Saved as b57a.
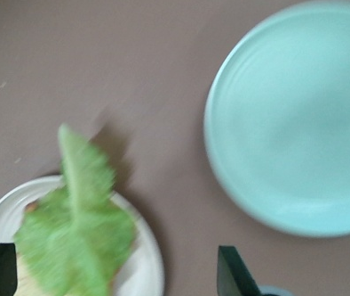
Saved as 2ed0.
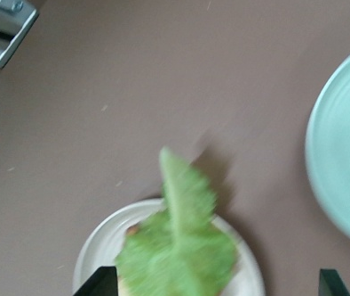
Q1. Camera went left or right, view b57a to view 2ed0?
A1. Left.

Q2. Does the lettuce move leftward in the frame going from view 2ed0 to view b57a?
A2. Yes.

